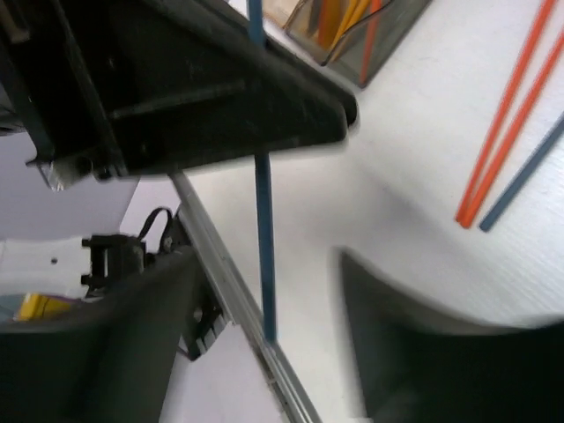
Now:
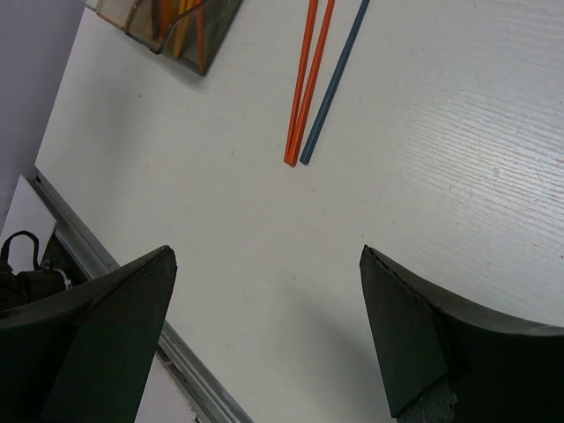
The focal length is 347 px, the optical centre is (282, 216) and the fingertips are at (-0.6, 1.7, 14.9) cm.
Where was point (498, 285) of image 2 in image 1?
out of view
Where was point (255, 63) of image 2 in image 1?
[434, 85]
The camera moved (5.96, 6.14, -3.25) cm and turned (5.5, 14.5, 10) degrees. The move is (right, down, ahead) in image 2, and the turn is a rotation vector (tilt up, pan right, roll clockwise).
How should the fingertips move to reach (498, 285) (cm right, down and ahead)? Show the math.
Match in image 1: out of view, so can't triangulate
Estimated depth ≈ 21.7 cm
Right of the camera ≈ 13.7 cm
Down from the camera ≈ 4.3 cm
From the fingertips = (right, down, depth) - fingertips = (13.7, 4.3, 21.7) - (-0.6, 1.7, 14.9) = (14.3, 2.6, 6.8) cm
Between the fingers? no
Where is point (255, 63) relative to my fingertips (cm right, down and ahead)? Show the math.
Match in image 1: (434, 85)
Lens distortion: small
With the camera's turn undone = (434, 85) rotated by (-5.5, -14.5, -10) degrees = (316, 114)
Parallax in x = 316 - 255 = 61 px
Pixels from centre = 316 - 282 = 34 px
Depth = (focal length · move right - pixels from centre · move ahead) / parallax = (347 · 5.96 - 34 · (-3.25)) / 61 = (2068.12 - (-110.5)) / 61 = 2178.62 / 61 = 35.7 cm
Right of the camera ≈ -2.8 cm
Down from the camera ≈ -15.9 cm
From the fingertips = (right, down, depth) - fingertips = (-2.8, -15.9, 35.7) - (-0.6, 1.7, 14.9) = (-2.2, -17.6, 20.8) cm
Between the fingers? no
